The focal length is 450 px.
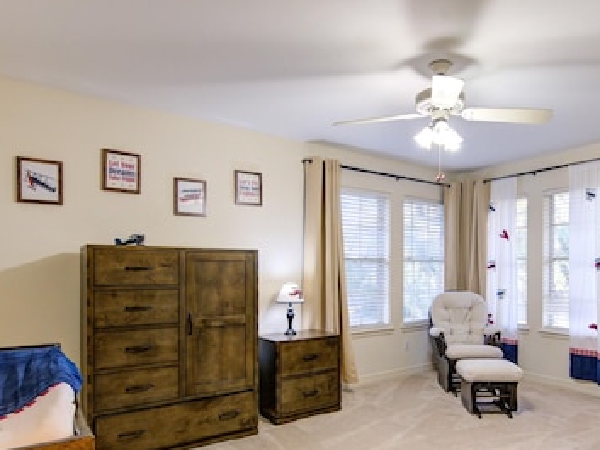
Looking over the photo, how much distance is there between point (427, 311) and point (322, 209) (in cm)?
195

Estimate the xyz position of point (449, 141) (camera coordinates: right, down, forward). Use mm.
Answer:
(932, -500, 2721)

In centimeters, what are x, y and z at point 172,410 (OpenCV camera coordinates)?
(-83, 126, 306)

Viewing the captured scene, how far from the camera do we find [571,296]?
4.07 metres

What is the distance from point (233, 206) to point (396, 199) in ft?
6.30

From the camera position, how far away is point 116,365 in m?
2.96

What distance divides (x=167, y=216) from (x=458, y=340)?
306 cm

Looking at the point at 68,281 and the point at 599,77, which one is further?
the point at 68,281

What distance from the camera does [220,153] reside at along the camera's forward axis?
4038mm

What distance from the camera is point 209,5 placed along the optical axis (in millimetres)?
2266

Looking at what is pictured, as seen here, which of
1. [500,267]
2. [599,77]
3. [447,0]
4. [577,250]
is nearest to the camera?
[447,0]

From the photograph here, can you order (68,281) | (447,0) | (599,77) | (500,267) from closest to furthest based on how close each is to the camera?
(447,0), (599,77), (68,281), (500,267)

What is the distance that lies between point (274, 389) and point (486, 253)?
293 centimetres

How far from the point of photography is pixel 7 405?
1.33 meters

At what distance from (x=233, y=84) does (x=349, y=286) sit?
7.69 ft

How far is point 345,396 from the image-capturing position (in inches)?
163

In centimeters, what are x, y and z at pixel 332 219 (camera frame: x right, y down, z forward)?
(35, -3, 435)

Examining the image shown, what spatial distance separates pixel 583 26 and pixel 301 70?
5.02ft

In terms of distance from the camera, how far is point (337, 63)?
2716 millimetres

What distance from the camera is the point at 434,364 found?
5062mm

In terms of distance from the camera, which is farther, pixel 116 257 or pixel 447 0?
pixel 116 257

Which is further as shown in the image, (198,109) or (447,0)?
(198,109)

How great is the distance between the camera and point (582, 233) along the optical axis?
4041 mm
